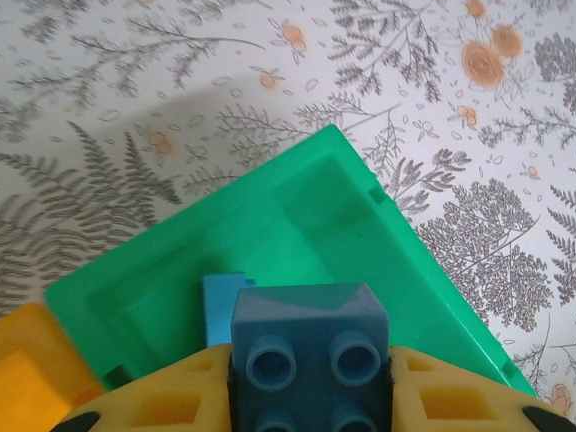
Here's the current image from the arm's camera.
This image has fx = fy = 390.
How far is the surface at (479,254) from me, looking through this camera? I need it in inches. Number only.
10.1
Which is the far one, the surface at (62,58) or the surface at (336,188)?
surface at (62,58)
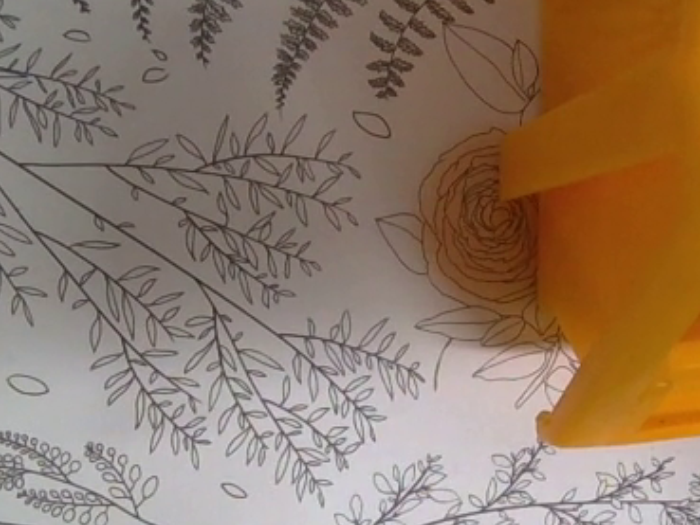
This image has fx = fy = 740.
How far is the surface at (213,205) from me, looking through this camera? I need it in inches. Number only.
6.2
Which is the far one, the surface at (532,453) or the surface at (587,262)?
surface at (532,453)
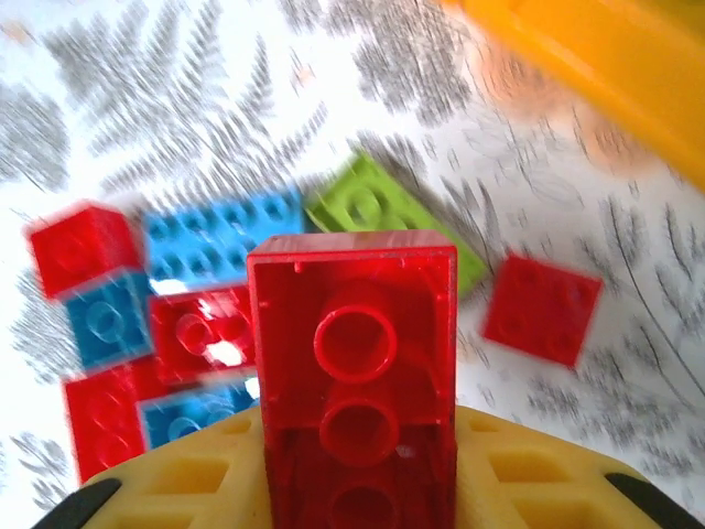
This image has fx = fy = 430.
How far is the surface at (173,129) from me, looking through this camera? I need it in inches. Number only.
7.5
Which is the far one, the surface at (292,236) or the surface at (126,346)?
surface at (126,346)
